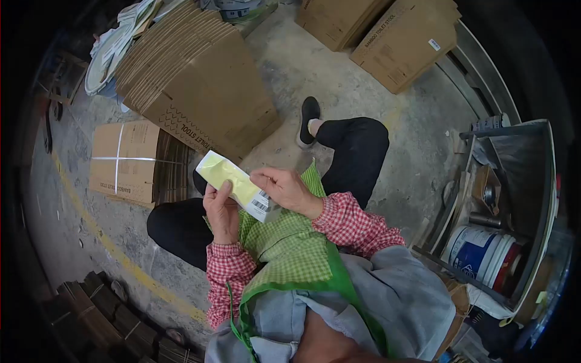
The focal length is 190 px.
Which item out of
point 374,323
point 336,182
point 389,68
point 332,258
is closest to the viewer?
point 374,323

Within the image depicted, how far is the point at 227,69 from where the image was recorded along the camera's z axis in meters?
0.402

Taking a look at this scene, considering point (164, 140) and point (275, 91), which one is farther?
point (275, 91)

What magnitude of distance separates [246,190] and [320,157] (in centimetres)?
54.6

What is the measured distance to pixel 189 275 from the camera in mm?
798

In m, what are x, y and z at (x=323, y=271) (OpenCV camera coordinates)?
(0.041, 0.125, 0.253)

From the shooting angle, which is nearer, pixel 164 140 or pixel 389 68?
pixel 164 140

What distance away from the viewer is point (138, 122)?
19.26 inches

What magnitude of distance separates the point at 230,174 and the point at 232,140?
0.358 metres

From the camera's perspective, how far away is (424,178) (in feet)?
2.971

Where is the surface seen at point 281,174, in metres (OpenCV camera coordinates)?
(-0.024, -0.021, 0.315)

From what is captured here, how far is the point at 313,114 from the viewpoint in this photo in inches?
30.38

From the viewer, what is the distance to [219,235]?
0.339 m

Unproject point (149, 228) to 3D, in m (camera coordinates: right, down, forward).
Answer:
(-0.388, 0.112, 0.371)

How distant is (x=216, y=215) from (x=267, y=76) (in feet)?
2.378

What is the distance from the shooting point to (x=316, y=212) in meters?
0.335

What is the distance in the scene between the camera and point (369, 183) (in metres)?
0.436

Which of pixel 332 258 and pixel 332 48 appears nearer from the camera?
pixel 332 258

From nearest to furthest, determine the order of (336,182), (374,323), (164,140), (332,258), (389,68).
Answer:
(374,323), (332,258), (336,182), (164,140), (389,68)

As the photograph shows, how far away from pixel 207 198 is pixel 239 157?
17.82 inches

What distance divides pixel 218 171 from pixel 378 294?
1.105 ft

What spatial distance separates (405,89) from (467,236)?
0.880 m

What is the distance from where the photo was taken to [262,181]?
0.315 metres
